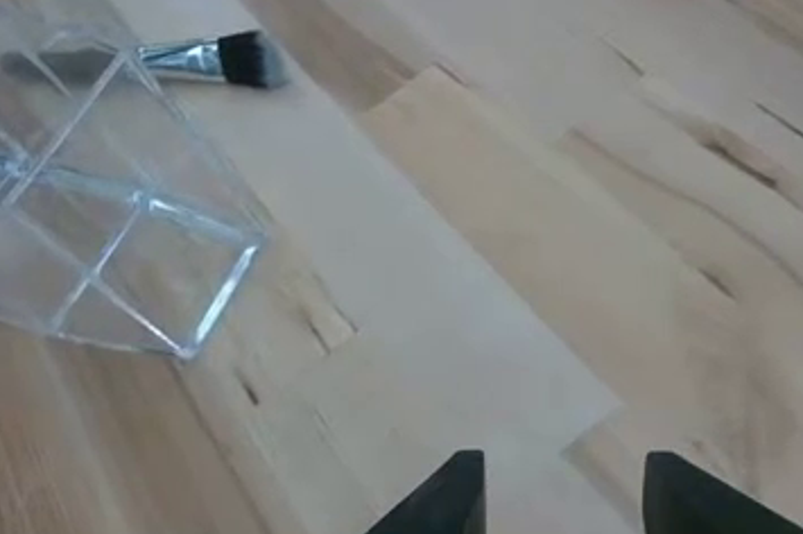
Operator: From the fingertips, how would one move along the gripper's axes to arrive at the brush seen at (234, 59)?
A: right by 11.1 cm, up by 6.1 cm, forward by 20.3 cm
B: right by 11.1 cm, down by 6.1 cm, forward by 20.3 cm
C: left by 11.1 cm, down by 6.1 cm, forward by 20.3 cm
D: left by 11.1 cm, up by 6.1 cm, forward by 20.3 cm
Robot: D
